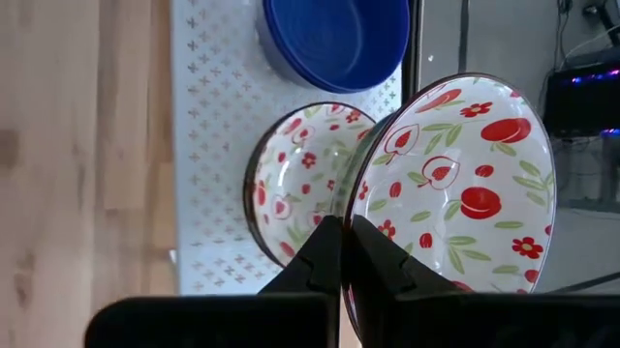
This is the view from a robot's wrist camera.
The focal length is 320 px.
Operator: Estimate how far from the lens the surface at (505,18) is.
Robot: 2.2 m
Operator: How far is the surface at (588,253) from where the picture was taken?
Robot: 3.0 m
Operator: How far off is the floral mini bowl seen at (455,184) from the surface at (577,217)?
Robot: 3.5 m
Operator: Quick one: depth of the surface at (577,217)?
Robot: 2.8 m
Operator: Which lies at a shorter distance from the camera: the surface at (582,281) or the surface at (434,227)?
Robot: the surface at (434,227)
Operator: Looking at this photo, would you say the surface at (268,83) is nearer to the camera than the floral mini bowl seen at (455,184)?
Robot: no
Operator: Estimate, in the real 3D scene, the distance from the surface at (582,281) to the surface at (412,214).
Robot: 3.8 m
